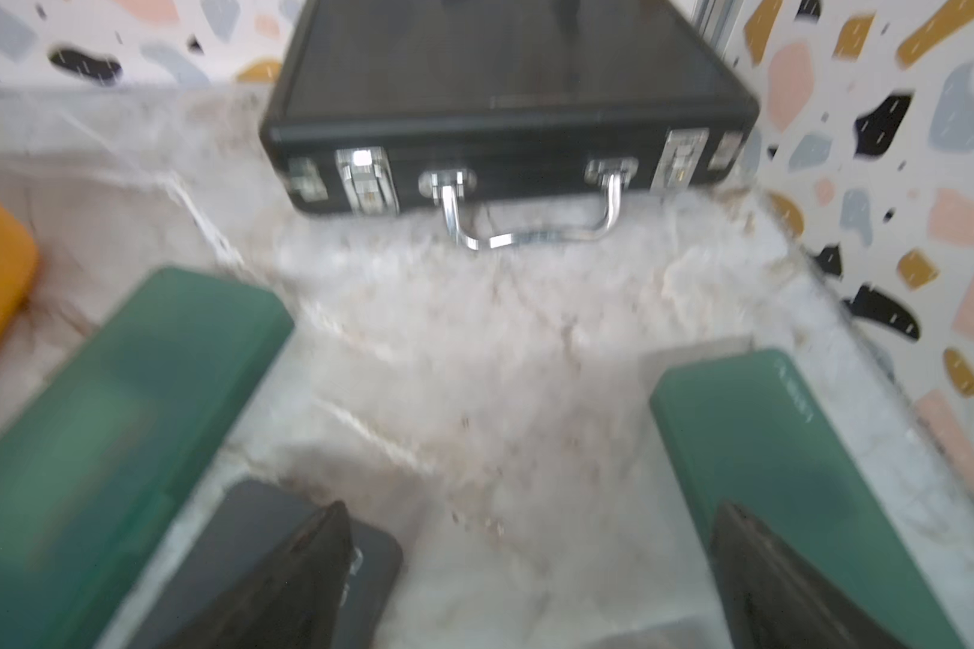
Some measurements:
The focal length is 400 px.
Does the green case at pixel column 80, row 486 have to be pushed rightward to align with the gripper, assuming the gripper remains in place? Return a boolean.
true
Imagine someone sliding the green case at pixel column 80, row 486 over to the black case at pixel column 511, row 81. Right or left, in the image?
right
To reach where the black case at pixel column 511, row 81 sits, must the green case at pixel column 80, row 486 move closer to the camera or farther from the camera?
farther
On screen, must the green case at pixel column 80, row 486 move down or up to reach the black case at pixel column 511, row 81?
up
